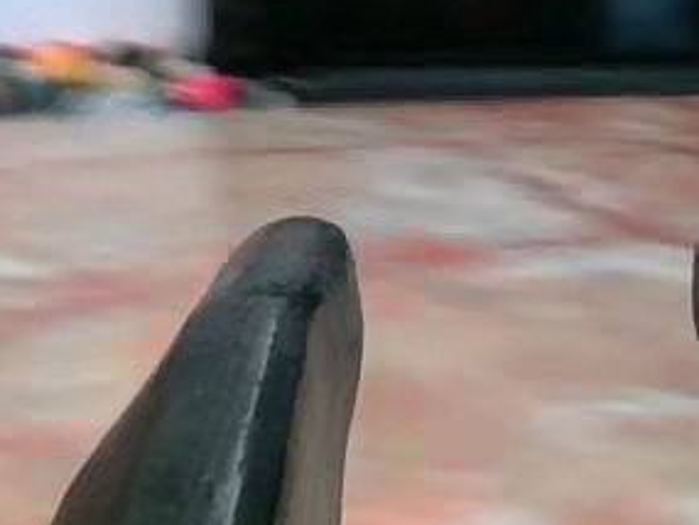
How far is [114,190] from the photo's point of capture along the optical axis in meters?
0.78

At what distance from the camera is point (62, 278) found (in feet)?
1.80

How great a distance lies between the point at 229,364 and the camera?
2.79 inches

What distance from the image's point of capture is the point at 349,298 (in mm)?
96

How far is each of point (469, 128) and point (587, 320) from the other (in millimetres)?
398

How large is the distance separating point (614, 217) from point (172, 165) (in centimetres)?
38.1

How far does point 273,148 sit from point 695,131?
0.35m

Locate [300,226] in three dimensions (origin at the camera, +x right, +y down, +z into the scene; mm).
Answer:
(-5, -4, 97)

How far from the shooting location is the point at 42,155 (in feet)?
2.83

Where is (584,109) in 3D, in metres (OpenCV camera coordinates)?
(0.207, -0.136, 0.858)

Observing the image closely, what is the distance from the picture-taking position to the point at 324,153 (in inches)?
32.00

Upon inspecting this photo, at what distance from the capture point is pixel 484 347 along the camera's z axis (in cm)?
44.5

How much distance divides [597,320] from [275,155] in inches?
16.34

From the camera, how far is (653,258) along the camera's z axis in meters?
0.52

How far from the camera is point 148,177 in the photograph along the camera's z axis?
0.80 m

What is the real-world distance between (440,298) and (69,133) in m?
0.53

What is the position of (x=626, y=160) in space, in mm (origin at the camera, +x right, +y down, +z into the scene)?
(211, -78, 743)

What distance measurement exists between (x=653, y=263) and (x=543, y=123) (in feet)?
1.12
